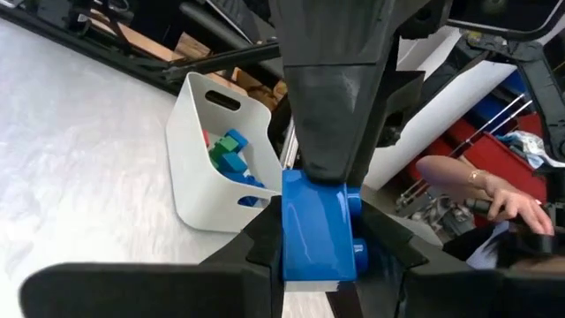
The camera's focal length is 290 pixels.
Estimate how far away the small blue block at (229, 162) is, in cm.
39.7
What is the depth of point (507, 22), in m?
0.131
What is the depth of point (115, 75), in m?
0.411
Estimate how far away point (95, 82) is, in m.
0.372
